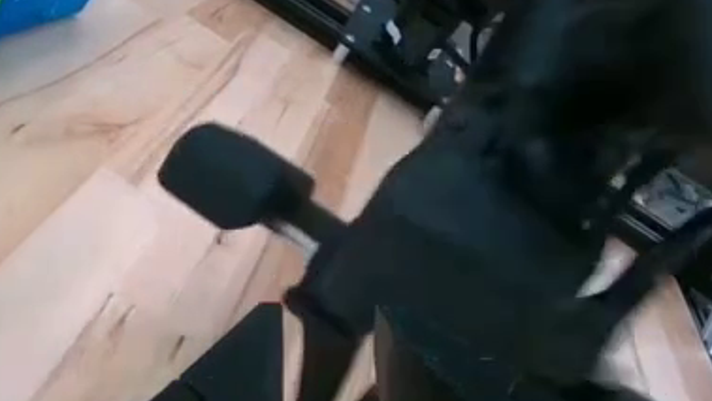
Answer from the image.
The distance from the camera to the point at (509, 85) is 17.8 centimeters.
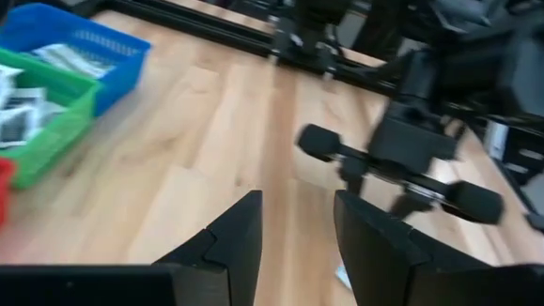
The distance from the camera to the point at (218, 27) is 57.9 centimeters.
